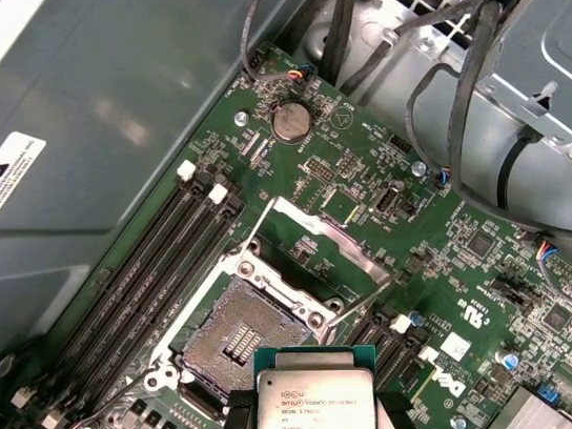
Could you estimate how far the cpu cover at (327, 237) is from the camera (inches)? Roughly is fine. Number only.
9
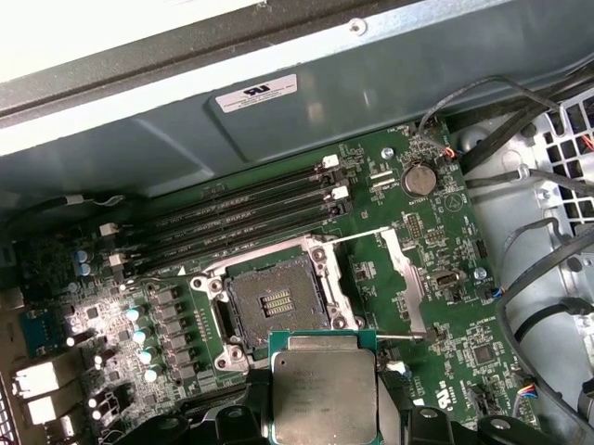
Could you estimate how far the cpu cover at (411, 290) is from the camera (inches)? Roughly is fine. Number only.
10
